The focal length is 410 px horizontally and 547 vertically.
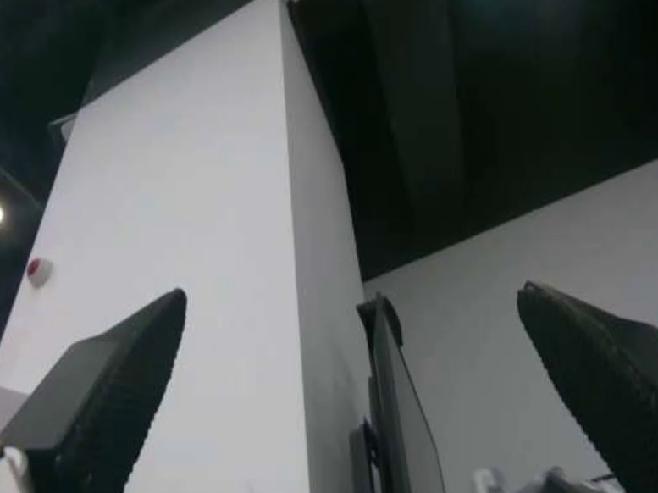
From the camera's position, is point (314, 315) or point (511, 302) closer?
point (314, 315)

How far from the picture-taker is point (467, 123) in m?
2.651

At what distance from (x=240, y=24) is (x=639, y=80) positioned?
2501 millimetres

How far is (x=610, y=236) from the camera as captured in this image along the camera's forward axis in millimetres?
2748

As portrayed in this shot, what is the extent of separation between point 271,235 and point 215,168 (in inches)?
14.29

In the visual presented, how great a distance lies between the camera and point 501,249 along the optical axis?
295.0 cm

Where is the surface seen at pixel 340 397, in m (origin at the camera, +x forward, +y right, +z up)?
(1.236, 0.035, -0.342)

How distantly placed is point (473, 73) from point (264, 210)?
1763 millimetres

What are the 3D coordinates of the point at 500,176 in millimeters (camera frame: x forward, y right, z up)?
(2882, 1184, 362)

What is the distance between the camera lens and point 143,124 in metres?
1.728

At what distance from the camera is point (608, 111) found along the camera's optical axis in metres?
2.726

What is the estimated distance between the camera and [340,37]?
226.4 centimetres

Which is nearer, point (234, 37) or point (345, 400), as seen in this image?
point (345, 400)

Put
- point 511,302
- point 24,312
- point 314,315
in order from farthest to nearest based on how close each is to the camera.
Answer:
1. point 511,302
2. point 24,312
3. point 314,315

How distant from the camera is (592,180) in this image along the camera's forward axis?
2966 mm

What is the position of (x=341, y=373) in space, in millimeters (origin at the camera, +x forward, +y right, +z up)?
(1320, 40, -305)

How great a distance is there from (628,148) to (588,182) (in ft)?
0.936

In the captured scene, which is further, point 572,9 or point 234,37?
point 572,9

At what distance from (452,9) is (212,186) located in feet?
5.217

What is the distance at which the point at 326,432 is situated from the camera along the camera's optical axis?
3.456ft

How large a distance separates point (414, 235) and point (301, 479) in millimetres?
2293

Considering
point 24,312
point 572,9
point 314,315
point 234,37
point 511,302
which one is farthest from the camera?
point 511,302

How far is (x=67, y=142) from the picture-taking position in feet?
6.834
